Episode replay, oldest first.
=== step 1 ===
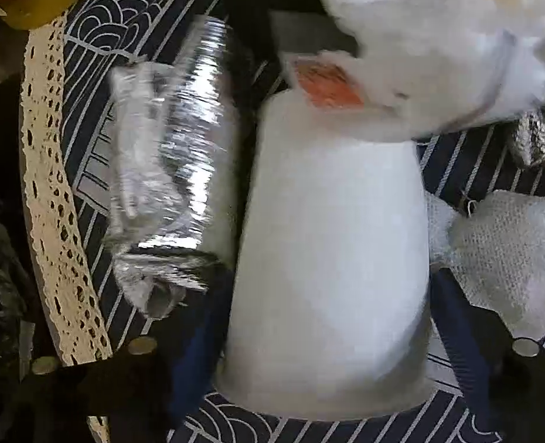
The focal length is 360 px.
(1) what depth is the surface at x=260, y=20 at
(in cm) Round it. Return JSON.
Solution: {"estimate_cm": 12}
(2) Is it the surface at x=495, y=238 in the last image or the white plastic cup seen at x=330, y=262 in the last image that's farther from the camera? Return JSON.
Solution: {"estimate": "surface at x=495, y=238 in the last image"}
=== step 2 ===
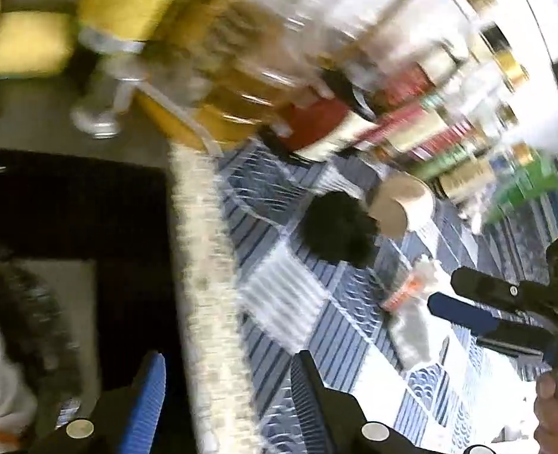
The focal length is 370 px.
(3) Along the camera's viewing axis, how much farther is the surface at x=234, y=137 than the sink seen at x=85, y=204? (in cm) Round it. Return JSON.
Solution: {"estimate_cm": 5}
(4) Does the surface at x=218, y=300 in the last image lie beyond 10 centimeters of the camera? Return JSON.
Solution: {"estimate": true}
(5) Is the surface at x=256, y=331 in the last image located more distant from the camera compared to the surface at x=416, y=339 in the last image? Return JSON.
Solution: {"estimate": false}
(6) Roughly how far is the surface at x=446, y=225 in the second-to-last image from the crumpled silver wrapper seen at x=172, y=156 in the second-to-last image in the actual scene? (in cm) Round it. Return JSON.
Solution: {"estimate_cm": 10}
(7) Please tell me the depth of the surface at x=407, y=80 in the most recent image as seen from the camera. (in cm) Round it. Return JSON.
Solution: {"estimate_cm": 33}
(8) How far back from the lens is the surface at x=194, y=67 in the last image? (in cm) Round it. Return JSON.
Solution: {"estimate_cm": 23}
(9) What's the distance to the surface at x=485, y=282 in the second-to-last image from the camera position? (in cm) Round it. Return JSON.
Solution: {"estimate_cm": 11}
